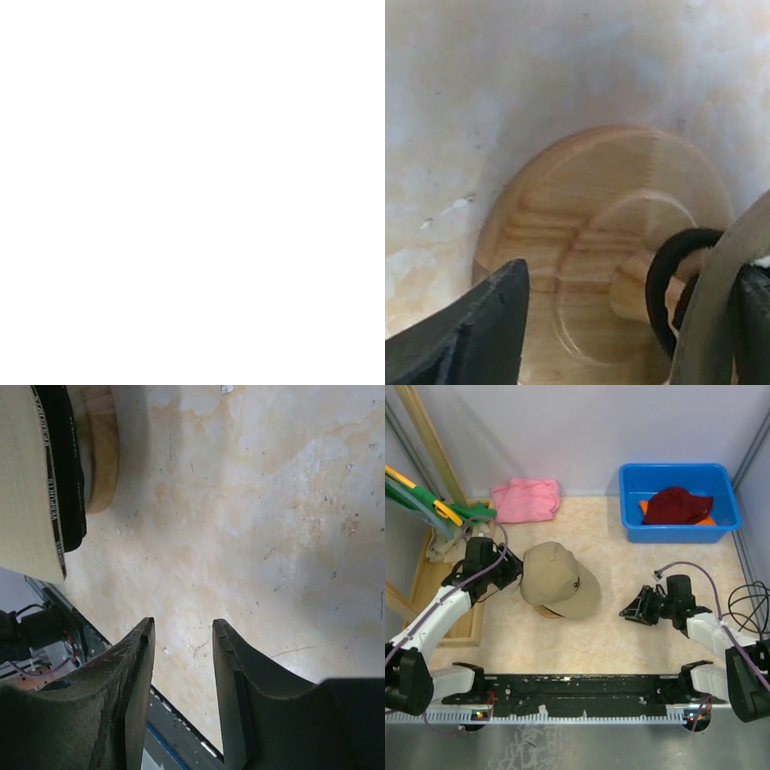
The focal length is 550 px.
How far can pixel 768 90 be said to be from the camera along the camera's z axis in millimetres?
334

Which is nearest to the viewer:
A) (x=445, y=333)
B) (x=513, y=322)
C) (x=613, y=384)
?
(x=445, y=333)

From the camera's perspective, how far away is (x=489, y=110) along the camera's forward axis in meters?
0.248

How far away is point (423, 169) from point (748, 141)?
0.197 metres

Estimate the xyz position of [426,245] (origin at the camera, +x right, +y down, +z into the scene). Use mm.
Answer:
(-66, 24, 246)

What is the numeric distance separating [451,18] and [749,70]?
0.180m

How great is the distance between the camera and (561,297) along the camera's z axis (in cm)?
25.6

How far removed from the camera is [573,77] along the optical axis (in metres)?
0.265

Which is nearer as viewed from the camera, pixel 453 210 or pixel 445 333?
pixel 445 333

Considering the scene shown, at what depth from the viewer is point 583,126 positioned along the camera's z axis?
274 mm

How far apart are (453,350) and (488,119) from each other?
0.553 ft

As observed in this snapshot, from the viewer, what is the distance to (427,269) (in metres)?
0.249

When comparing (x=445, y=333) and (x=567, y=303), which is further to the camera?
(x=567, y=303)

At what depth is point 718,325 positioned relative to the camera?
136 mm

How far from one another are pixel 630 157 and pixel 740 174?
0.339ft

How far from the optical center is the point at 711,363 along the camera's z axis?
135 mm

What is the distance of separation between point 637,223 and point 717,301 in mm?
133

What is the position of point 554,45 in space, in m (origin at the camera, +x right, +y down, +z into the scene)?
(-0.010, -0.068, 0.257)

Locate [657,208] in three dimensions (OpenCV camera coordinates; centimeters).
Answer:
(4.1, 0.8, 27.4)

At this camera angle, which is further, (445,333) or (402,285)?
(402,285)

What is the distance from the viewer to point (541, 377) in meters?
0.263

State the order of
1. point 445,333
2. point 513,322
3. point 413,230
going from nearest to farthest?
point 445,333 < point 513,322 < point 413,230

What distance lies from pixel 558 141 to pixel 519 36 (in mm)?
51
